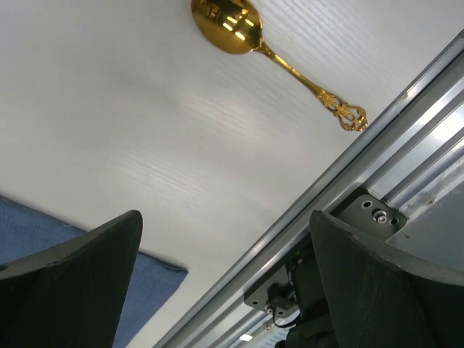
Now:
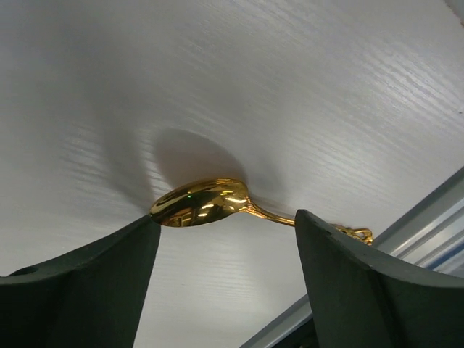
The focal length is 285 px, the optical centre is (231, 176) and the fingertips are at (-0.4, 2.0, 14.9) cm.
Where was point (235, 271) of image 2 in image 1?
[246, 134]
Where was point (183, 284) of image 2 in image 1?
[202, 137]
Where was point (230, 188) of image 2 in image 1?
[247, 6]
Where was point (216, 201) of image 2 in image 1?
[238, 18]
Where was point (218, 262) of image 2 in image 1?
[233, 115]
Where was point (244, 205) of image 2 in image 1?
[260, 43]
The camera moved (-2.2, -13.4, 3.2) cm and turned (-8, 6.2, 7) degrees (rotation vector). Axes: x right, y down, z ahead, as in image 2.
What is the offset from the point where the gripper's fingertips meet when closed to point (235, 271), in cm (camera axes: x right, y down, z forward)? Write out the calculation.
Match in image 1: (246, 134)
Lens distortion: small
With the camera's turn undone = (246, 134) rotated by (8, -6.2, -7) degrees = (207, 93)
Shift in y = 93 - 271 = -178 px
Pixels from centre = 93 - 176 = -83 px
Depth = (focal length * move down - pixels from centre * move ahead) / shift = (285 * (-13.4) - (-83) * 3.2) / (-178) = (-3819 - (-265.6)) / (-178) = -3553.4 / (-178) = 20.0 cm
Right of the camera = (x - centre x) * depth / focal length = (235 - 231) * 20.0 / 285 = 0.3 cm
Down from the camera = (y - centre y) * depth / focal length = (271 - 176) * 20.0 / 285 = 6.7 cm
From the fingertips = (right, down, depth) - fingertips = (0.3, 6.7, 20.0) - (-0.4, 2.0, 14.9) = (0.7, 4.7, 5.1) cm
Would closing now pinch that exact spot? no
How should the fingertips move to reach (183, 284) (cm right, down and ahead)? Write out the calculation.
Match in image 1: (202, 137)
Lens distortion: small
With the camera's turn undone = (202, 137) rotated by (8, -6.2, -7) degrees = (162, 100)
Shift in y = 100 - 284 = -184 px
Pixels from centre = 100 - 176 = -76 px
Depth = (focal length * move down - pixels from centre * move ahead) / shift = (285 * (-13.4) - (-76) * 3.2) / (-184) = (-3819 - (-243.2)) / (-184) = -3575.8 / (-184) = 19.4 cm
Right of the camera = (x - centre x) * depth / focal length = (183 - 231) * 19.4 / 285 = -3.3 cm
Down from the camera = (y - centre y) * depth / focal length = (284 - 176) * 19.4 / 285 = 7.4 cm
From the fingertips = (right, down, depth) - fingertips = (-3.3, 7.4, 19.4) - (-0.4, 2.0, 14.9) = (-2.9, 5.4, 4.5) cm
Would closing now pinch that exact spot? no
